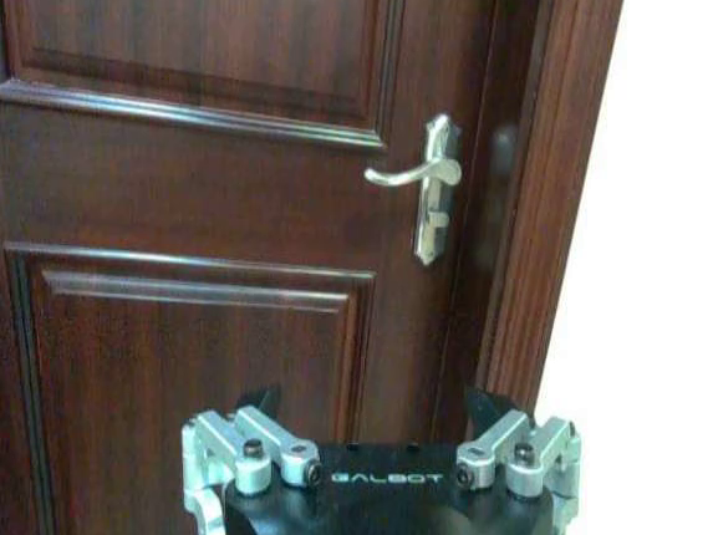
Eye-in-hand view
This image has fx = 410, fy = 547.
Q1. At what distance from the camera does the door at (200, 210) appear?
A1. ~520 mm

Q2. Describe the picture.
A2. A black and silver gripper marked GALBOT is in front of a dark brown paneled door with a silver lever handle, beside a white wall.

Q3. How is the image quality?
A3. Slightly soft and grainy, with an overexposed right side

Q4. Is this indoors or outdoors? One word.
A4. Indoors

